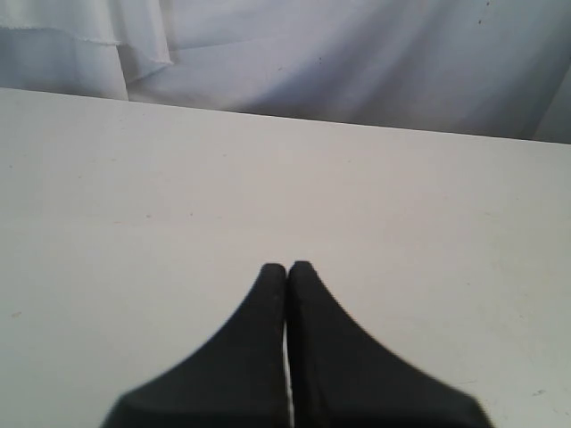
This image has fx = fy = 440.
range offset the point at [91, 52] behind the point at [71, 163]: 240 mm.
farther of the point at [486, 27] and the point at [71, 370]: The point at [486, 27].
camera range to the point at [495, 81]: 860 mm.
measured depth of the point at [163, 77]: 849 mm.
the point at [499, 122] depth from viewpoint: 905 mm.
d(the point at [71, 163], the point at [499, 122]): 796 mm.
